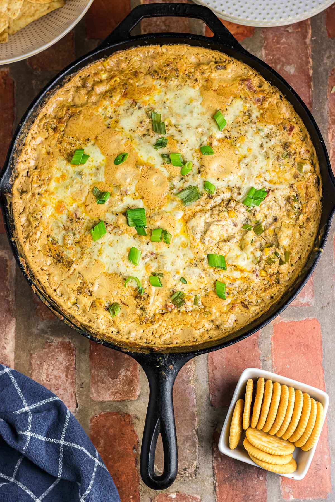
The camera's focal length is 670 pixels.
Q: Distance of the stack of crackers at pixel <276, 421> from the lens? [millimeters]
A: 644
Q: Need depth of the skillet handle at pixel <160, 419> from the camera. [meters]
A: 0.605
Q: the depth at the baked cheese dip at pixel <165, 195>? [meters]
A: 0.620
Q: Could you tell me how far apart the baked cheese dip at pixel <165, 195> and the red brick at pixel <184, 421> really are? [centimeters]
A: 23.8
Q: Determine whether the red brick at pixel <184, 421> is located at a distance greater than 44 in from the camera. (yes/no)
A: No.
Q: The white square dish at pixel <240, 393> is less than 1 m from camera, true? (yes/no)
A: Yes.
